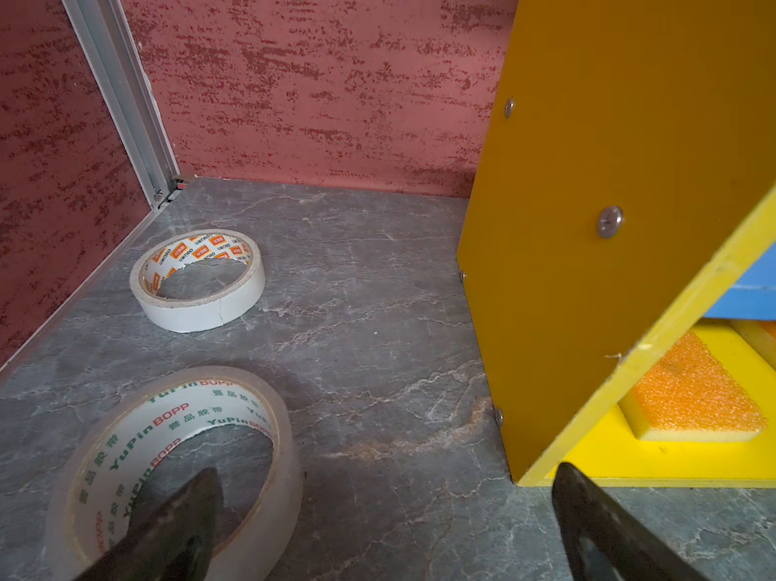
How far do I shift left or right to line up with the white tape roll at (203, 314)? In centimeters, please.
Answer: 12.9 cm left
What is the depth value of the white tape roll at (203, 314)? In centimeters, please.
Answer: 23.9 cm
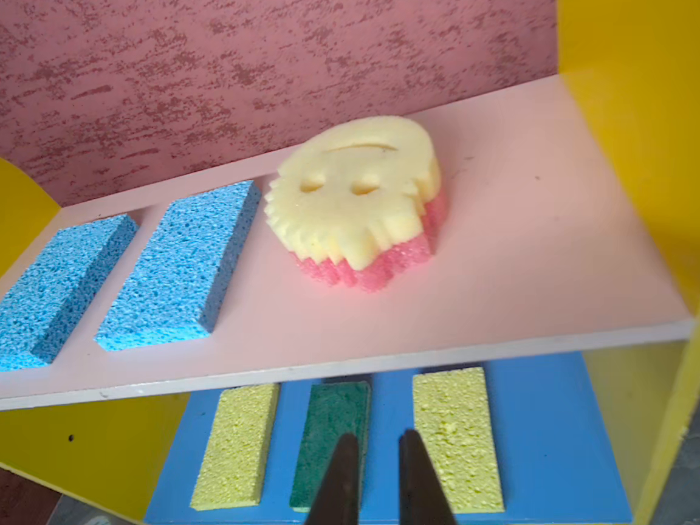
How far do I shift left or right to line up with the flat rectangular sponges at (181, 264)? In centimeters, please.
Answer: 12.1 cm left
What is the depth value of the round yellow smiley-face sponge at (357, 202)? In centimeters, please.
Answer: 20.8 cm
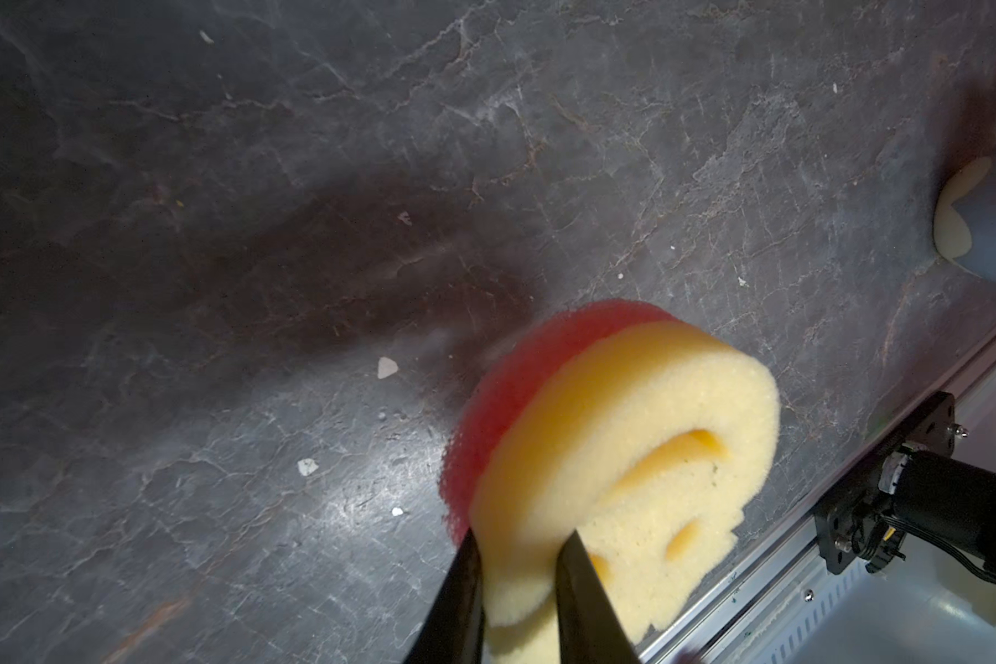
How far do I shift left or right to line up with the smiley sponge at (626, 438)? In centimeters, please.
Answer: 2.4 cm right
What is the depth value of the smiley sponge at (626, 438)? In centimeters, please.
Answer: 8.1 cm
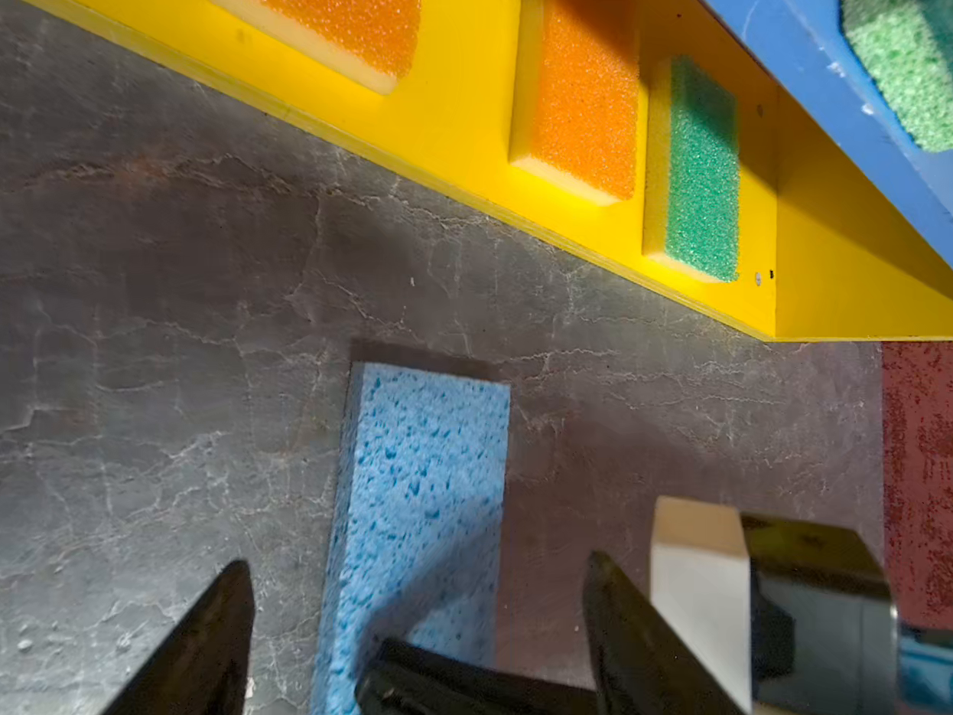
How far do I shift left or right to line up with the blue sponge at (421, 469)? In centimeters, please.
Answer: 0.3 cm right
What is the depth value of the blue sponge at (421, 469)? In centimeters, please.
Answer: 20.0 cm
